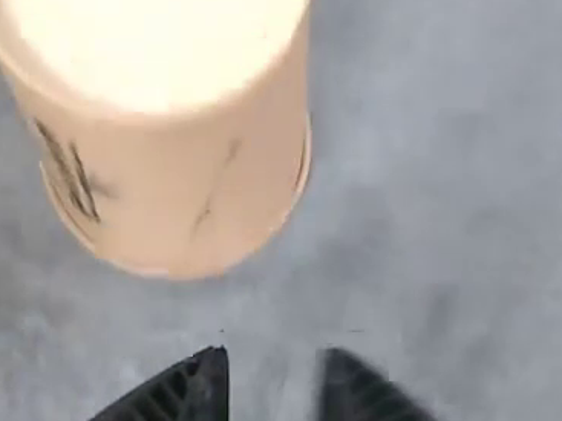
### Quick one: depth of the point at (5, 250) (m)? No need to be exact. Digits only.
0.19

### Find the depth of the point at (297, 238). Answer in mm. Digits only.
196

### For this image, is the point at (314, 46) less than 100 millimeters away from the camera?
no

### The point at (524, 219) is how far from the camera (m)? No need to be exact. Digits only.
0.20

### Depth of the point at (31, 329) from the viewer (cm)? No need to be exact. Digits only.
19

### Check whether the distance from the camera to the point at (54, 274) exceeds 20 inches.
no

